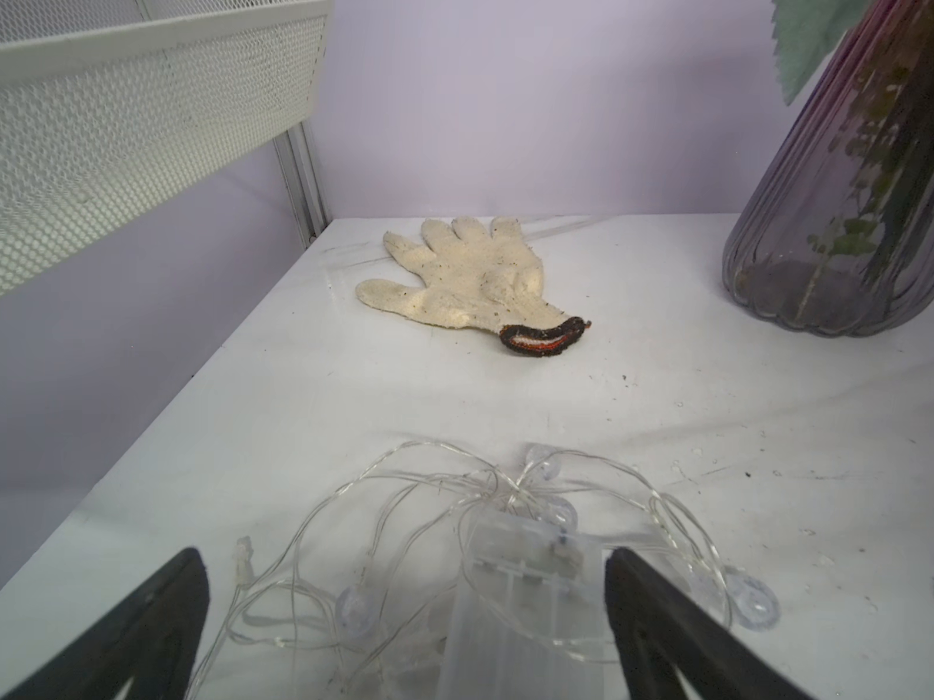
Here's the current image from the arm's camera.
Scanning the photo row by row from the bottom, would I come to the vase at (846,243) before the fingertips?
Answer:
No
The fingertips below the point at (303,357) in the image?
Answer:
Yes
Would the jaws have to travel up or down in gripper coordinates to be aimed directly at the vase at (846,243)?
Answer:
Up
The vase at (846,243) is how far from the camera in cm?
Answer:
21.4 cm
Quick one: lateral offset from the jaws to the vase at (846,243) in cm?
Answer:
Right 23.6 cm
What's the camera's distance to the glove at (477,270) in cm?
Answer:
34.0 cm
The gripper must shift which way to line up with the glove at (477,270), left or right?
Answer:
Right
